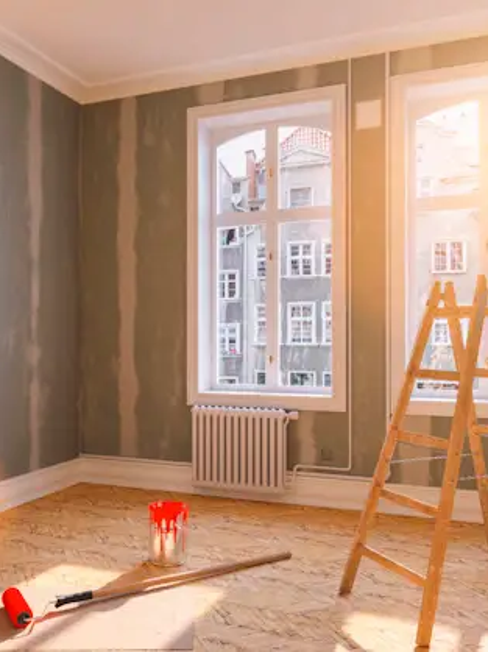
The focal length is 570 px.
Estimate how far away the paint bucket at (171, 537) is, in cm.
270.9
